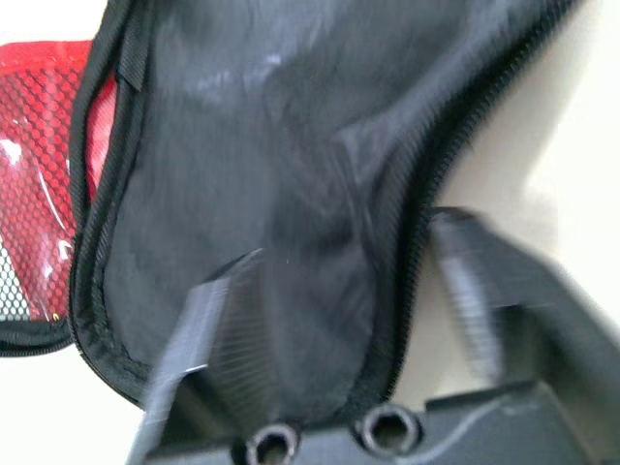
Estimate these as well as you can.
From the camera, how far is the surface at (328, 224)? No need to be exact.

12 cm

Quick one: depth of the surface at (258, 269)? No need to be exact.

10 cm

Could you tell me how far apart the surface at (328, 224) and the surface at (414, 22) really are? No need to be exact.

6 cm

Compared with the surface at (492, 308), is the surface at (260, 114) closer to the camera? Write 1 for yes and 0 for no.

0

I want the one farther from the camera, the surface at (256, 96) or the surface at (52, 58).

the surface at (52, 58)

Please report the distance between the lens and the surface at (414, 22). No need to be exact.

10 cm

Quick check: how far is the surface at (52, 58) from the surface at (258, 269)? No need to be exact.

16 cm

